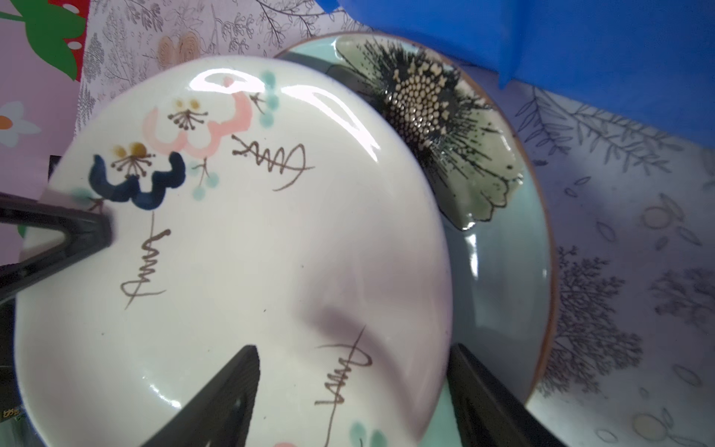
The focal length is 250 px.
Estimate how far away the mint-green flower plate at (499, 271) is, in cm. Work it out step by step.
True size ≈ 13.2 cm
Edges: (357, 32), (550, 344)
Size in the image = √((550 - 357)² + (344 - 32)²) = 367 px
Distance = focal length · true size / size in the image = 250 · 13.2 / 367 = 9.0 cm
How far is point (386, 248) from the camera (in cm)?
10.1
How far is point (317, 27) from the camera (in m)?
0.157
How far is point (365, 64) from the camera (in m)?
0.113
